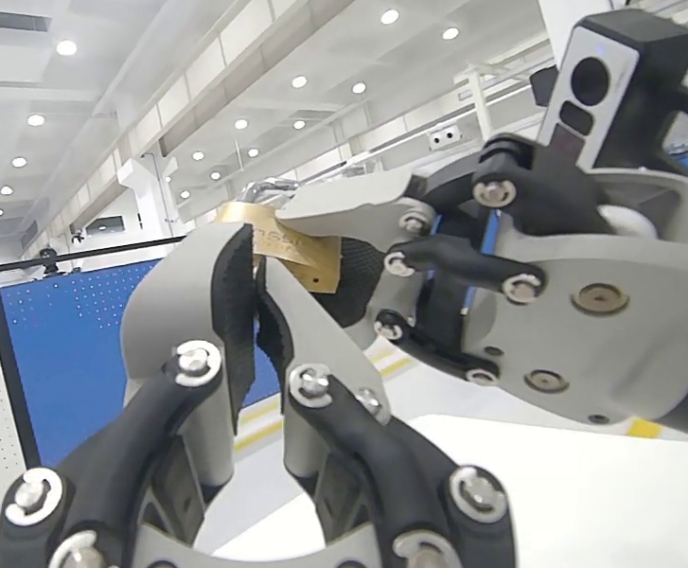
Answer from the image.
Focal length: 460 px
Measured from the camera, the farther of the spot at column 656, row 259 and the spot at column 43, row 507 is the spot at column 656, row 259.
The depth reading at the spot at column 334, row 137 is 676.6 cm.
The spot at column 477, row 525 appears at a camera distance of 7.6 cm.
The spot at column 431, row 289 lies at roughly 16.6 cm from the camera.
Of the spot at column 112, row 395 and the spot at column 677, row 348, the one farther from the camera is the spot at column 112, row 395.
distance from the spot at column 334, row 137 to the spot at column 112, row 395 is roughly 573.6 cm
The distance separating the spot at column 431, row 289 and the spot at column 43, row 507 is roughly 13.2 cm.
